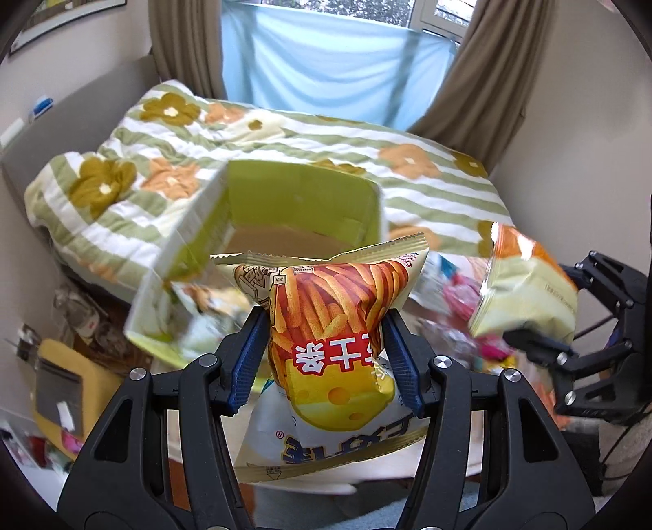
Depth check: is the surface at (355, 105) in front of the surface at (233, 449) from the camera's point of view? Write 1 for yes and 0 for no.
0
Is the separation between the surface at (357, 236) and the camera under 20 cm? Write 1 for yes and 0 for no.
0
The surface at (296, 93): less than 300 cm from camera? Write 1 for yes and 0 for no.
1
Please report the distance between the lens and the surface at (357, 407).
8.5 cm
